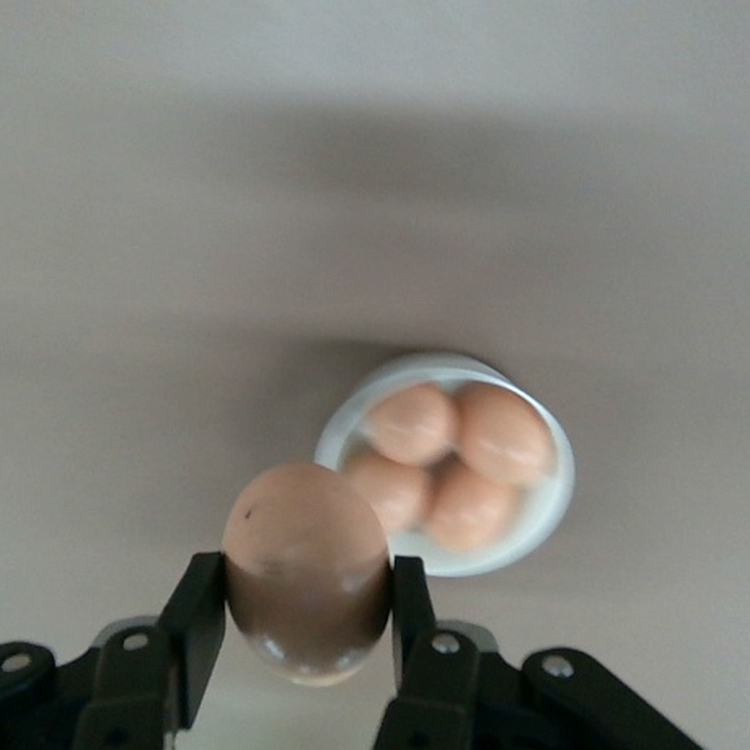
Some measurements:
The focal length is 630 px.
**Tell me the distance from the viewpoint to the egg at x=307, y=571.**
About 14.6 centimetres

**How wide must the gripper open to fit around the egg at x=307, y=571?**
About 3.9 centimetres

